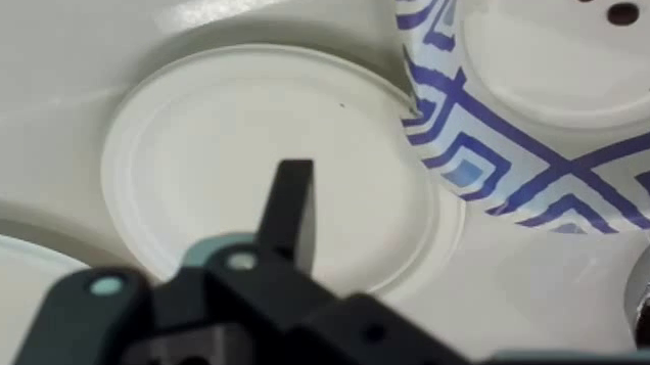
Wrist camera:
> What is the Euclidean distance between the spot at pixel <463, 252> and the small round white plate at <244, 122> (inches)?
4.5
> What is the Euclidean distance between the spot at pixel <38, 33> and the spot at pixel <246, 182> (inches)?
3.9
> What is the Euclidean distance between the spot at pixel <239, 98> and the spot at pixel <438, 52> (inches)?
3.3
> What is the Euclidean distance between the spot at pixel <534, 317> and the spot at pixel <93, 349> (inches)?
11.5
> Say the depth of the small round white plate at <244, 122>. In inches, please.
11.8
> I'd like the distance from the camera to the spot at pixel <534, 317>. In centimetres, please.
35.7
